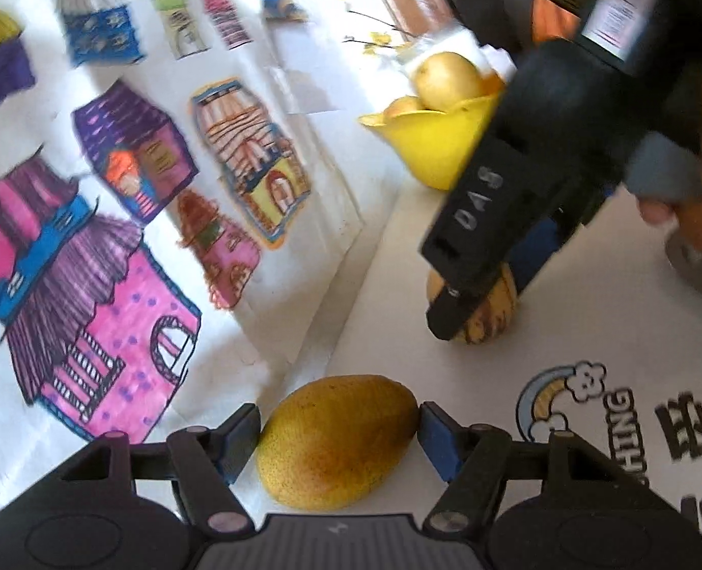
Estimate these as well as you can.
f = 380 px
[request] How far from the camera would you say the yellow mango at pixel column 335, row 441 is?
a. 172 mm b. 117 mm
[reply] b
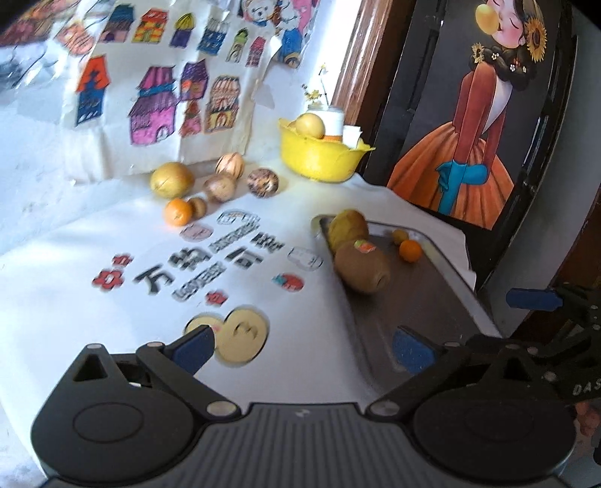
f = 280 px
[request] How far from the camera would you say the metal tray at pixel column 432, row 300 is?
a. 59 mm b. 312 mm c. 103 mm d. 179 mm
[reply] b
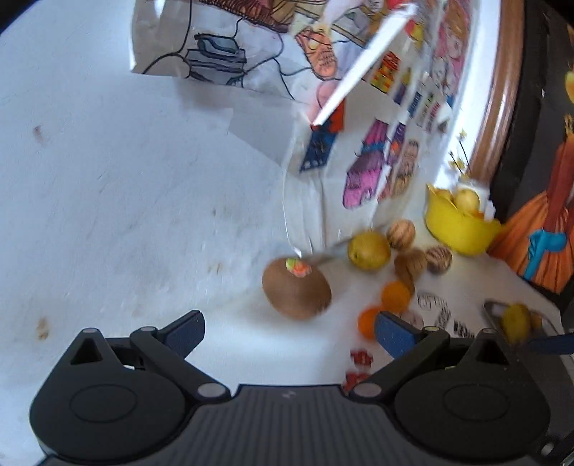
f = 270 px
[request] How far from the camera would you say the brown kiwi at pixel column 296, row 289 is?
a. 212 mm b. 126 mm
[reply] a
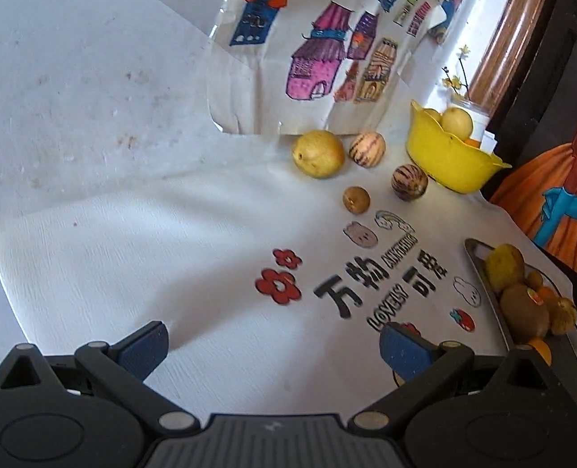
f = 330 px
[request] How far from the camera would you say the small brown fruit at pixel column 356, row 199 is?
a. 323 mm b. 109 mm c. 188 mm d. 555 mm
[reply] a
